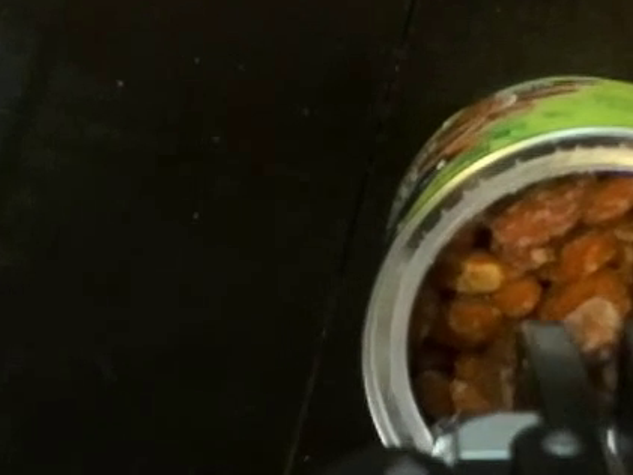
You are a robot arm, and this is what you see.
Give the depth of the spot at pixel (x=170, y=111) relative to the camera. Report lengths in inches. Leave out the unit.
10
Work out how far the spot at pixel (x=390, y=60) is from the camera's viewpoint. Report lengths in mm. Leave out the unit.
247
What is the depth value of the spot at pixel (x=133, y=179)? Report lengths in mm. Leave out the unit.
264
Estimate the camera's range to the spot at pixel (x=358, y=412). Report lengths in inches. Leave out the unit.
11
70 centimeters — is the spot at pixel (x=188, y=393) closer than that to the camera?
Yes.
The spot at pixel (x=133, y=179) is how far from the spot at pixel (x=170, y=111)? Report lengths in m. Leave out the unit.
0.02
